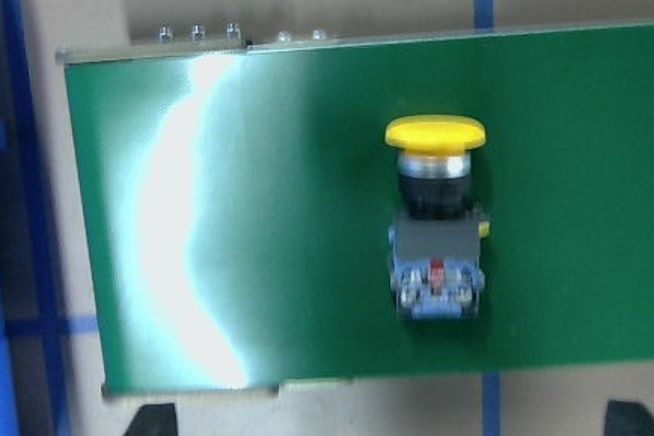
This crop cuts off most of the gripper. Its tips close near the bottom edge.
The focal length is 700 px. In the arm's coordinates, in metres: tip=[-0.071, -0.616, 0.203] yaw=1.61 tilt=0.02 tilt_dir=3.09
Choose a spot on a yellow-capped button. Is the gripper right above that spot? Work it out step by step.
Yellow-capped button: at (418, 133)
Going straight down, the gripper lands at: (373, 266)
Error right in the picture ≈ 0.019 m
Error up in the picture ≈ 0.058 m
Picture right, in the arm's axes = (cos(yaw), sin(yaw)) = (cos(1.61), sin(1.61)) = (-0.039, 0.999)
Picture up, in the arm's axes = (-sin(yaw), cos(yaw)) = (-0.999, -0.039)
Move = error right × picture right + error up × picture up = 0.019 × (-0.039, 0.999) + 0.058 × (-0.999, -0.039) = (-0.059, 0.017) m
Target = tip + move = (-0.071, -0.616) + (-0.059, 0.017) = (-0.130, -0.599) m
Distance to move = √((-0.059)² + 0.017²) = 0.061 m
Lined up (within 0.02 m)? 0.061 ≥ 0.02, so no
